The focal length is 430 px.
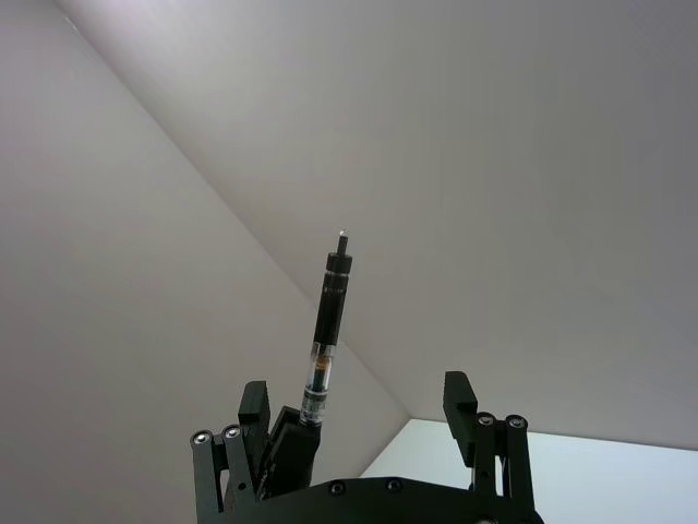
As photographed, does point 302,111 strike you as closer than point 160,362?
Yes

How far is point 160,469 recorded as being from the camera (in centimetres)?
73.6

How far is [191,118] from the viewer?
2.441ft

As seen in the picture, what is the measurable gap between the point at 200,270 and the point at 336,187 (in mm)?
451

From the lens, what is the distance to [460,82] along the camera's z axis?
0.995ft

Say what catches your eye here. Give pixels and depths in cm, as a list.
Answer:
- pen [324,329]: 18.0 cm

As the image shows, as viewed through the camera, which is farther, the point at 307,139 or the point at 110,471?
the point at 110,471

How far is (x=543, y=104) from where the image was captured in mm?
270

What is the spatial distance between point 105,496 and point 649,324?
799mm

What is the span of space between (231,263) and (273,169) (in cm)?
32.7

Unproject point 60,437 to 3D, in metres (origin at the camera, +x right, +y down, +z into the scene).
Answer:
(-0.466, 0.284, 0.691)

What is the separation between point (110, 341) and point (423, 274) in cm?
58.3

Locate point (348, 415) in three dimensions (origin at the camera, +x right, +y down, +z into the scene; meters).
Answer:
(0.002, 0.311, 0.872)

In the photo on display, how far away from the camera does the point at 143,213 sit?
849 mm

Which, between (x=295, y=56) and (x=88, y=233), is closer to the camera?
(x=295, y=56)

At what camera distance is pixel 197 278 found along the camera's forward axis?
33.73 inches

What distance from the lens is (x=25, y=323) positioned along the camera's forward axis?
0.715 metres

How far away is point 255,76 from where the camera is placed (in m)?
0.504
